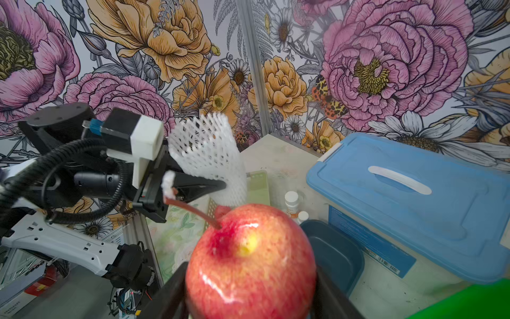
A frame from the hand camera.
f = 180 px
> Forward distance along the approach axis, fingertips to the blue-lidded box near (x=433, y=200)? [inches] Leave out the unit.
9
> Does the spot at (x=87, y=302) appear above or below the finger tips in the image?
Below.
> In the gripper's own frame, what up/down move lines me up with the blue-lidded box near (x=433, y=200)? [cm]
down: 12
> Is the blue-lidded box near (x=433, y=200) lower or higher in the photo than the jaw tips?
Higher.
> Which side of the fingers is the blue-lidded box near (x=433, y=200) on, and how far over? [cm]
right: 35
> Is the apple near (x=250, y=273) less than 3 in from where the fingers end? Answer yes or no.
Yes.
